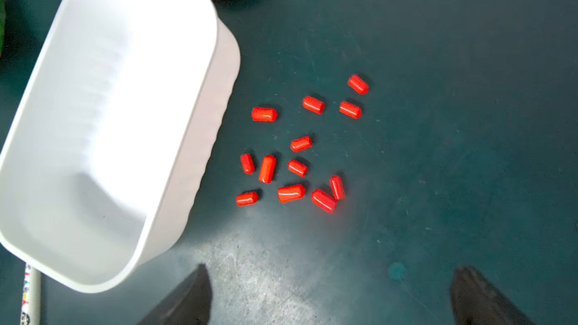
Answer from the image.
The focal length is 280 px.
[request] What about the white storage box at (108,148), within 0.6 m of the jaw tips? Answer yes or no.
[reply] yes
